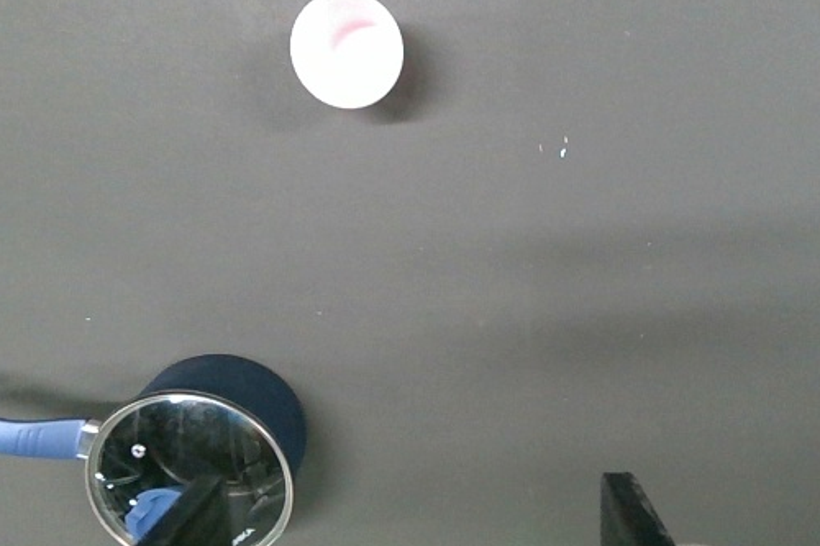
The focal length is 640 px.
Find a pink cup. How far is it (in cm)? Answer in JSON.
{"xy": [346, 48], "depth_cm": 47.0}
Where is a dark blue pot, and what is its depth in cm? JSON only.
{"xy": [209, 450], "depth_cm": 53.3}
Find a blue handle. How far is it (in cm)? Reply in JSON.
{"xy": [2, 435], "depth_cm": 50.3}
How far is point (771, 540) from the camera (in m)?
0.64
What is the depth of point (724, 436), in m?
0.61
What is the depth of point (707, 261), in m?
0.56
